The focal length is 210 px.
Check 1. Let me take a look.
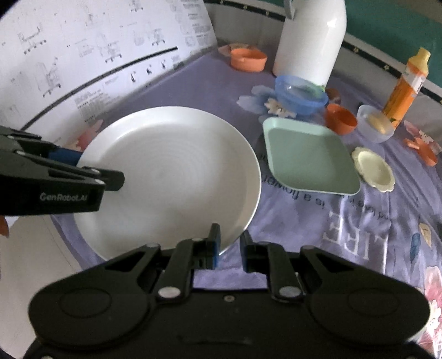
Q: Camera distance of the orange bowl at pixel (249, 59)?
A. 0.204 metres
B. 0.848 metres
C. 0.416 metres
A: C
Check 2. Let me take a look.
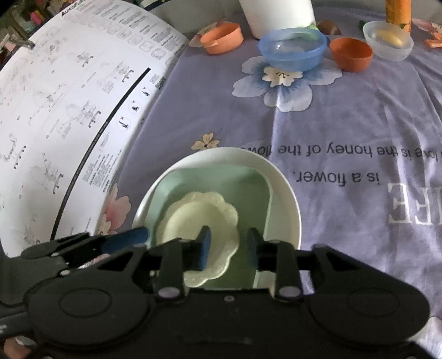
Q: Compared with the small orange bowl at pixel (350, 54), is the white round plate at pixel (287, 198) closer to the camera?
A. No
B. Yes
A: B
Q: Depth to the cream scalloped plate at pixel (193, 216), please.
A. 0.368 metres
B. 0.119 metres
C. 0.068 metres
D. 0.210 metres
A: D
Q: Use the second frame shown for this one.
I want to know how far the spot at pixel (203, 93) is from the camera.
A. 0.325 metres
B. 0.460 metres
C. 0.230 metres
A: A
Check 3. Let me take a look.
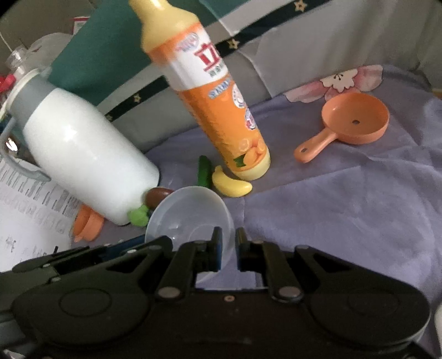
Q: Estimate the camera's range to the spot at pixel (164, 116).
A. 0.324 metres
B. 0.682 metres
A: A
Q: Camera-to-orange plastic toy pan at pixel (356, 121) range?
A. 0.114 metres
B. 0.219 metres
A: B
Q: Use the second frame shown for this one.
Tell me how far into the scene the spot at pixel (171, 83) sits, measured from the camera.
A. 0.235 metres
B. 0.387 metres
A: B
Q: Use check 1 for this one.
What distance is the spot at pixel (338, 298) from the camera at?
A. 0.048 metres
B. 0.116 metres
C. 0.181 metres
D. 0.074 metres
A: A
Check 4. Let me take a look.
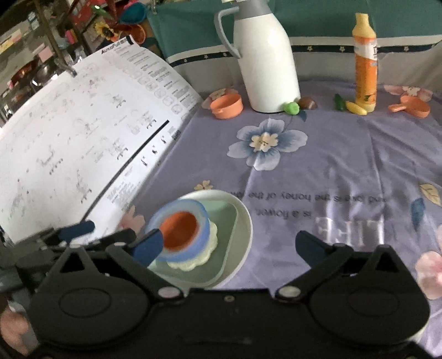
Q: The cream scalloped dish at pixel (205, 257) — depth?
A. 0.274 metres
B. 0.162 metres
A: A
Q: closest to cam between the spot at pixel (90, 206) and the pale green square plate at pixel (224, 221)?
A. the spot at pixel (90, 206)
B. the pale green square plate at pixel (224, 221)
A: B
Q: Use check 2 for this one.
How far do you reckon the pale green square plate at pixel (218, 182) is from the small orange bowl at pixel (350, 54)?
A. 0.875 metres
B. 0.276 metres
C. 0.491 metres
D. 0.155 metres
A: B
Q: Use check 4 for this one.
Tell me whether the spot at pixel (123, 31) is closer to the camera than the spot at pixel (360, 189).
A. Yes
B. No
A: B
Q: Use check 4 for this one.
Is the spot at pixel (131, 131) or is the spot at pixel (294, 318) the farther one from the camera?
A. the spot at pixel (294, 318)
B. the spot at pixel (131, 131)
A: B
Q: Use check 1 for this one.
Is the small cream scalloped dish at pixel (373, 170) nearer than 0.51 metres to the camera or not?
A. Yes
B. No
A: A
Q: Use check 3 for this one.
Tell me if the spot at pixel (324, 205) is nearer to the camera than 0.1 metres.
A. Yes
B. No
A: B
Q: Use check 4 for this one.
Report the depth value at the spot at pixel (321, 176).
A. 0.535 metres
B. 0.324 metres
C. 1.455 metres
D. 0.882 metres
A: B
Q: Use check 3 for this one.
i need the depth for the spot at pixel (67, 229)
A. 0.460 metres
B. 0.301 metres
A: A
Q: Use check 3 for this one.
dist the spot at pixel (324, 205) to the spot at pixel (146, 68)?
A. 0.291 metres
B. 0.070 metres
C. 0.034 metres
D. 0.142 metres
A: A
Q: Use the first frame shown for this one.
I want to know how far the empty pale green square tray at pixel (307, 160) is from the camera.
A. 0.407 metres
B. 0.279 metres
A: B
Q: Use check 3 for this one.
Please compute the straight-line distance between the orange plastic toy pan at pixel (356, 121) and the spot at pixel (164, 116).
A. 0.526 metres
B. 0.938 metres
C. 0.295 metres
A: C
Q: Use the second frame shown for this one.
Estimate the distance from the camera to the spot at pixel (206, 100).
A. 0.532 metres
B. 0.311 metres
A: B
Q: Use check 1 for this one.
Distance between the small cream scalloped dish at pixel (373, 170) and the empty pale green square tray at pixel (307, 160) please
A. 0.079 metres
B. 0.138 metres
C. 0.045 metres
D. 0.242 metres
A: B
